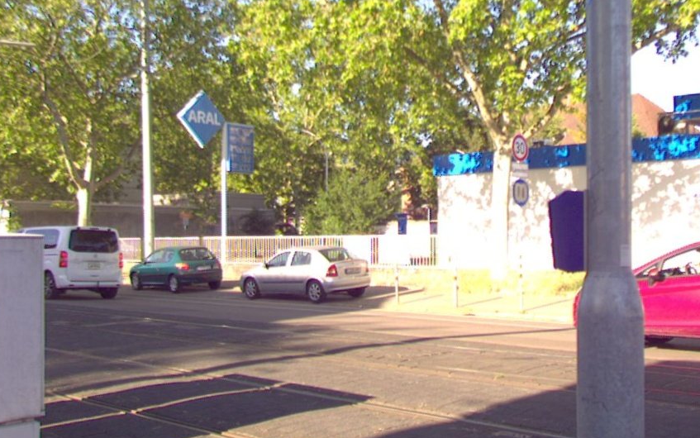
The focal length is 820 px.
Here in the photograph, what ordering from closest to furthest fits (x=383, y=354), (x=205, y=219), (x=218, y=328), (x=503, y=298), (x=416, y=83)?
(x=383, y=354) → (x=218, y=328) → (x=503, y=298) → (x=416, y=83) → (x=205, y=219)

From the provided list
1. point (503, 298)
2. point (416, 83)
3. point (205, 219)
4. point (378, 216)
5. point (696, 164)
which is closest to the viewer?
point (503, 298)

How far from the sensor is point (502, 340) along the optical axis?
37.5 ft

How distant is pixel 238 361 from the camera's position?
9.41 meters

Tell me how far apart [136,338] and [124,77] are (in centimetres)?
2327

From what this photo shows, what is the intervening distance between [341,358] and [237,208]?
4914cm

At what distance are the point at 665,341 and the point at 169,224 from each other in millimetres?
46220

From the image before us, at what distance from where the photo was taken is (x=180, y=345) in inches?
434

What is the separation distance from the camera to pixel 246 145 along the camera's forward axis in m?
32.6

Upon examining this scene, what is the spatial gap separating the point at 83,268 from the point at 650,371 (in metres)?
15.7

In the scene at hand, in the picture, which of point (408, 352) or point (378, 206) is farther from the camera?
point (378, 206)

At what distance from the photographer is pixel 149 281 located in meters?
27.0

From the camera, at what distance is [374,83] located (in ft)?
73.9

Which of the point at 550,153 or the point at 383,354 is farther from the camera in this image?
the point at 550,153

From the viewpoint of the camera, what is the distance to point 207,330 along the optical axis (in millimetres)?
12896

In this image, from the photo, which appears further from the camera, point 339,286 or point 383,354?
point 339,286

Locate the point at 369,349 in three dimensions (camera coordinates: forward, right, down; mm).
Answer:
(10088, 252, 1563)

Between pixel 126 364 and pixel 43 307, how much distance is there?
14.8ft

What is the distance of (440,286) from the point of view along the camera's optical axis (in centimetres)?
2237

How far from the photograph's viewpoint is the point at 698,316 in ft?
31.5

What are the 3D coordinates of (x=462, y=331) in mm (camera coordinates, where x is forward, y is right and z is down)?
(12916, 1789, 1737)

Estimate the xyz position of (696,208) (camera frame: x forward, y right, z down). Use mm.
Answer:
(22548, 9665, -269)

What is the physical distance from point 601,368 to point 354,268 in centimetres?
1311
